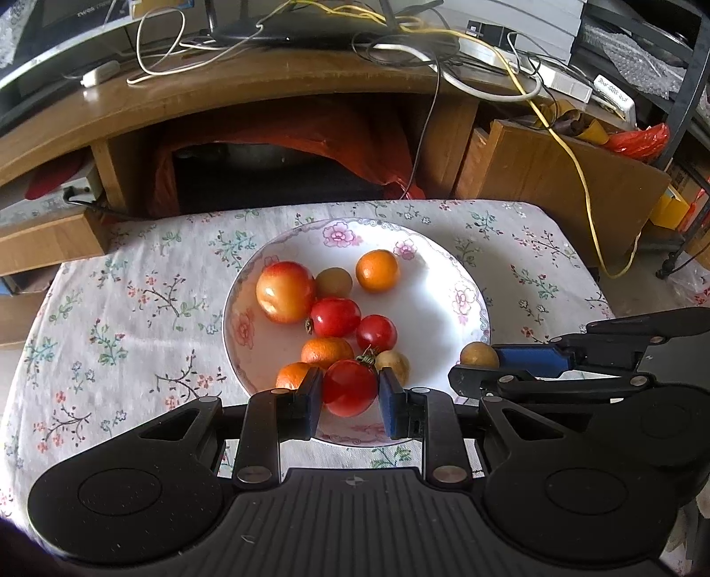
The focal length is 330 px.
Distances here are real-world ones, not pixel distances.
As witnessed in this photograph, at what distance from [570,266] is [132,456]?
37.7cm

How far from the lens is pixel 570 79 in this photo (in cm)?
36.6

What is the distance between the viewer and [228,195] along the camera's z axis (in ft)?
1.17

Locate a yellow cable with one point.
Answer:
(572, 156)

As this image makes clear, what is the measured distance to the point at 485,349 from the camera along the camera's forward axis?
178 millimetres

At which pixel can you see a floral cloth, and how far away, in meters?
(132,310), 0.234 meters

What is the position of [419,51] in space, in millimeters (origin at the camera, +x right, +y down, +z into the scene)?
(69, -262, 273)

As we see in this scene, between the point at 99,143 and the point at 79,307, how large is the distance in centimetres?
15.8

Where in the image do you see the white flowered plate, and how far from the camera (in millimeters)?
[439,276], 256 millimeters

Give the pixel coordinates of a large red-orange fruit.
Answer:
(284, 290)

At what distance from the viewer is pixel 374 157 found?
405 millimetres

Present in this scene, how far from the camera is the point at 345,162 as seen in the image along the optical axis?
354 millimetres

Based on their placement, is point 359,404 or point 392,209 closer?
point 359,404

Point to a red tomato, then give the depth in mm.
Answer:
(349, 386), 141 mm

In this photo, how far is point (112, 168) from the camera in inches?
9.78

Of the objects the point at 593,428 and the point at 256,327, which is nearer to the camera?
the point at 593,428

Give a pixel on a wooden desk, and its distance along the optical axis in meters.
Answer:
(222, 98), 0.222 meters

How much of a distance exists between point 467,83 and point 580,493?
14.21 inches

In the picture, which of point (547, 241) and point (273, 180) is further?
point (273, 180)

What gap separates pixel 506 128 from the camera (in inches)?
11.13

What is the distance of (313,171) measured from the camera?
392 millimetres

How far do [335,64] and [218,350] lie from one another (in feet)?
0.90

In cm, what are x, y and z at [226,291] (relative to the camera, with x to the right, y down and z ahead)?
(-10.6, -0.7, 26.0)
